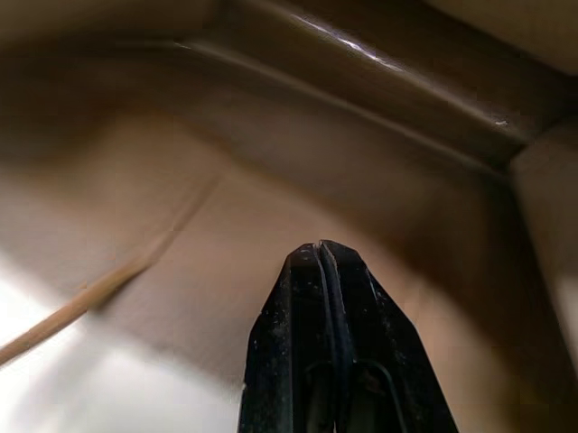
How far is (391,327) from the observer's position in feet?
0.221

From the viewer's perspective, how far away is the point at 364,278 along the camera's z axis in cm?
7.8

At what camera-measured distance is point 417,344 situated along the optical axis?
65mm

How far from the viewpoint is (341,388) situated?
6.0cm

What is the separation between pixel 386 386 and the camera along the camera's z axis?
0.204ft

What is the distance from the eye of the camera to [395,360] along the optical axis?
64mm

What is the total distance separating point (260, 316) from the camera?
0.069 meters

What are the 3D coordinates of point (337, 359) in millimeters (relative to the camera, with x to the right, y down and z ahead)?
(9, 24, 59)

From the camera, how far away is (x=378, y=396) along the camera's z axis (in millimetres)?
63

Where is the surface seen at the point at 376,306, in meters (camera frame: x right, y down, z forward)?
(0.018, 0.018, 0.071)

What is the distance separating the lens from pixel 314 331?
0.206 feet

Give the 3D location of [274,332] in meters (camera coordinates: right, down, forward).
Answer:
(-0.002, 0.021, 0.063)
